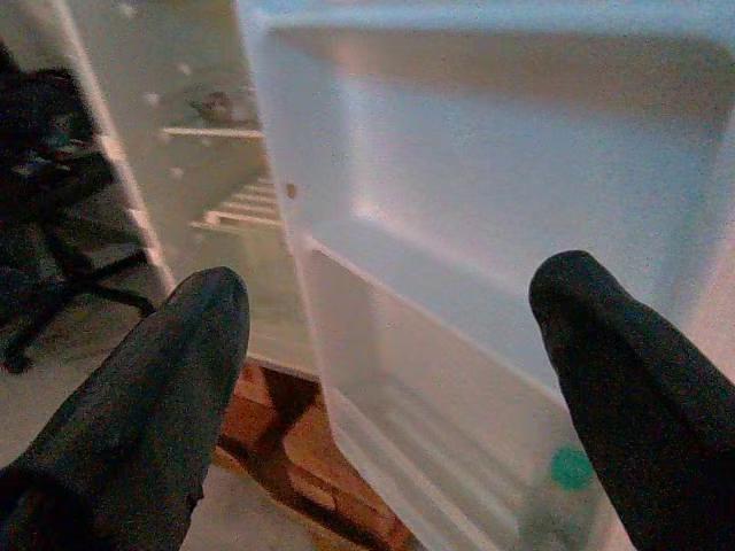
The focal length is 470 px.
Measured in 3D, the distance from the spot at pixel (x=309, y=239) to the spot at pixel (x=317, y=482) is 47.5 cm.
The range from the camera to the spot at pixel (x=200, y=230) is 84.9 cm.
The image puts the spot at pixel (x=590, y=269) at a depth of 9.2 cm.
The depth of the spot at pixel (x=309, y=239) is 44.2 cm.
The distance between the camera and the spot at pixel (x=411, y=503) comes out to 49.1 cm.
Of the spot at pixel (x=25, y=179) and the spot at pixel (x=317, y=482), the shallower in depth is the spot at pixel (x=317, y=482).
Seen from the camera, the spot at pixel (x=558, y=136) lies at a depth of 25.0 cm.
